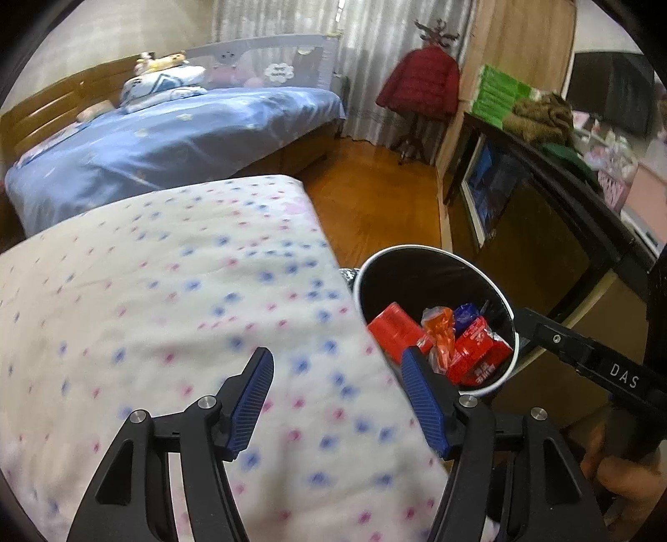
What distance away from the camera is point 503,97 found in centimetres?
100.2

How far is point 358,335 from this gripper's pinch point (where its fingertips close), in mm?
86

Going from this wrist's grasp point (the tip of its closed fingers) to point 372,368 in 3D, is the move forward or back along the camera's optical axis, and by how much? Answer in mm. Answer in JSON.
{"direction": "forward", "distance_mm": 65}

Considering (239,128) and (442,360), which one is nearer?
(442,360)

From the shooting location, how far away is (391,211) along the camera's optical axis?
4.681 feet

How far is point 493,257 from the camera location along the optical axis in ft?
1.993

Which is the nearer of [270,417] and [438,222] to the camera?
[270,417]

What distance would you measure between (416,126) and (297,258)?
8.006 feet

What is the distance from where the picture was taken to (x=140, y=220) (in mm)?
276

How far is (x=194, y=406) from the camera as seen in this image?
0.070 meters

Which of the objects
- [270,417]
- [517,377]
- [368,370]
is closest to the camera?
[270,417]

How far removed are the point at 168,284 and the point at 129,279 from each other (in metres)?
0.055

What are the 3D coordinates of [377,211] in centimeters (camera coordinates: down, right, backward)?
(-39.4, 22.8, -140.0)

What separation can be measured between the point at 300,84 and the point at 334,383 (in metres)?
2.007

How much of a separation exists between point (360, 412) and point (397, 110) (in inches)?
98.13

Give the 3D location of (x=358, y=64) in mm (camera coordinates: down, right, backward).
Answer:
(-2083, 215, -1855)

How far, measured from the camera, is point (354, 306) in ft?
0.776

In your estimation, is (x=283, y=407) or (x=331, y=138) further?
(x=331, y=138)

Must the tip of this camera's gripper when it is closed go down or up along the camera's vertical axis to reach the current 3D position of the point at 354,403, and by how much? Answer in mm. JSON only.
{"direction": "down", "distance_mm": 52}

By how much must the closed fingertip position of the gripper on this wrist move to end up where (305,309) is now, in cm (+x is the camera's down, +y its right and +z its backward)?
(-1.2, -2.6, -9.3)

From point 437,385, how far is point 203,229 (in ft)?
0.960

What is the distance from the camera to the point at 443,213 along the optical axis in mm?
1438

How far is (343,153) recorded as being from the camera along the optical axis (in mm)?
2010

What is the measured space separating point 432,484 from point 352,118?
9.061 feet

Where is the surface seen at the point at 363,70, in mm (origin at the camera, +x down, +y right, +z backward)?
(-2029, 262, -1884)

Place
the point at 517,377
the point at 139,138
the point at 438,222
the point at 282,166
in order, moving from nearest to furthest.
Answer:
the point at 517,377
the point at 139,138
the point at 282,166
the point at 438,222

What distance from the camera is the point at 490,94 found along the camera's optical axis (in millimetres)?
1045
